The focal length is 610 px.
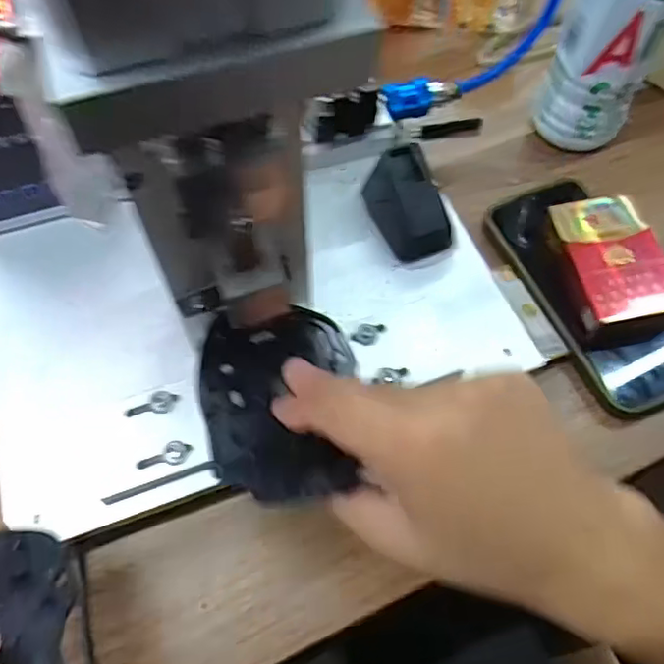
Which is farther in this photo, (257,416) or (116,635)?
(116,635)

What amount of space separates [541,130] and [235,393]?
33.0cm

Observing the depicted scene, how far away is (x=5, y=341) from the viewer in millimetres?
361

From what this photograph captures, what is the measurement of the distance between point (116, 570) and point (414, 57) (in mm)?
462

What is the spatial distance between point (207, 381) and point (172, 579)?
0.114m

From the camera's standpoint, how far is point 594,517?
0.222m

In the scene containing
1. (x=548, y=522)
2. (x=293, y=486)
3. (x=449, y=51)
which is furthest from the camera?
(x=449, y=51)

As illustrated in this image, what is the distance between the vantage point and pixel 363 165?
0.420m

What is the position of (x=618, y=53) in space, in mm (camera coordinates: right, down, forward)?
(184, -179, 391)

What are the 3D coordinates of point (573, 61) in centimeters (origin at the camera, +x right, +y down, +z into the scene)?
(16.3, -18.3, 41.2)

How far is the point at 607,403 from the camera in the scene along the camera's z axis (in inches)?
14.42

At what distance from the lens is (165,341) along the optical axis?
368mm

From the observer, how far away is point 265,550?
0.329 m

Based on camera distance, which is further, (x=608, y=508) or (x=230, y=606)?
(x=230, y=606)

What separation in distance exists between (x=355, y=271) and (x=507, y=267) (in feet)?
0.355

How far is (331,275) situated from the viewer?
0.376 meters

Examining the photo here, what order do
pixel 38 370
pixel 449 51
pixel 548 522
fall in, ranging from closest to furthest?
pixel 548 522, pixel 38 370, pixel 449 51

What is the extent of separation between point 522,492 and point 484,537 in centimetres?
2.1

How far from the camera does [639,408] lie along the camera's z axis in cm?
36.2

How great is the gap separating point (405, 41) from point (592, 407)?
1.144 ft

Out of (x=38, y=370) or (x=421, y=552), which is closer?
(x=421, y=552)

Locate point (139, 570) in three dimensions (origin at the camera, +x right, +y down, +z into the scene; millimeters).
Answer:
(-102, 126, 323)

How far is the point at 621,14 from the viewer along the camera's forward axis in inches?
14.71
